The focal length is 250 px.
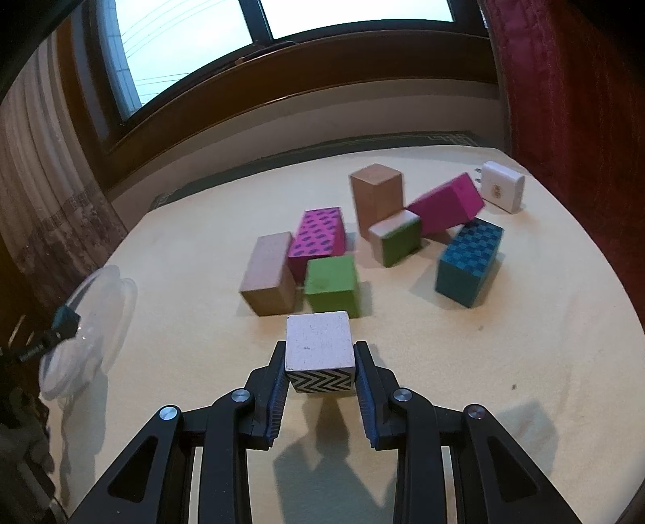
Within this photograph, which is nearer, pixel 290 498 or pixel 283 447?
pixel 290 498

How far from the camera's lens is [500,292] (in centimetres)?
14.2

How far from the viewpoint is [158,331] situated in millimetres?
196

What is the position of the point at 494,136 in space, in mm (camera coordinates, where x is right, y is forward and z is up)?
(369, 379, 324)

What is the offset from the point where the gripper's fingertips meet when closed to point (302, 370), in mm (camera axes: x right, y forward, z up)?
(-10, -34, 2)

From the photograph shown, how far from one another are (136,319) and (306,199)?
244 mm

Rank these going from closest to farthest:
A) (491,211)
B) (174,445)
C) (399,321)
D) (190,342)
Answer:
(174,445), (399,321), (190,342), (491,211)

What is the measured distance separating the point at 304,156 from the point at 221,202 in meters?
0.17

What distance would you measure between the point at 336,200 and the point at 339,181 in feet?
0.17

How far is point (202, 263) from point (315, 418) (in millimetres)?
209

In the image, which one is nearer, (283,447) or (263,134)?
(283,447)

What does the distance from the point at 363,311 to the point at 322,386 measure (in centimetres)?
6.6

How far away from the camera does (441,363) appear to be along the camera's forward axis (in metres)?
0.12

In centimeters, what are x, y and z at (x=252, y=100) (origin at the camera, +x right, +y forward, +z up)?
(-14.7, 38.8, 37.3)

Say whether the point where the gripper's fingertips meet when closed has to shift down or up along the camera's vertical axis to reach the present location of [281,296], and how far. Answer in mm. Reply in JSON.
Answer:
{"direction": "up", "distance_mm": 29}

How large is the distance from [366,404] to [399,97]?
20.28 inches

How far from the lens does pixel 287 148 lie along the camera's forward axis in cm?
47.2

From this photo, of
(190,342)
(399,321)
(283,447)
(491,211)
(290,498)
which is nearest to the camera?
(290,498)

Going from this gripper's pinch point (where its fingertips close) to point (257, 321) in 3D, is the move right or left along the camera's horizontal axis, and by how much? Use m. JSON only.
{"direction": "left", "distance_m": 0.050}

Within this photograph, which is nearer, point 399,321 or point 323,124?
point 399,321

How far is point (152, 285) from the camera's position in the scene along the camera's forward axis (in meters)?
0.25

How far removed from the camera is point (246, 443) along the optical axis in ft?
0.21

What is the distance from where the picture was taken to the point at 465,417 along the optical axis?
0.06 meters

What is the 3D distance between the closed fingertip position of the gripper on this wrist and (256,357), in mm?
54

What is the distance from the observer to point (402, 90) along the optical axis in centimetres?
35.7

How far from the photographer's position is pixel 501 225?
0.18 m

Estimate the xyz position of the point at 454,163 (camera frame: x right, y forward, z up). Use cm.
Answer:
(17.7, 28.0, 16.6)
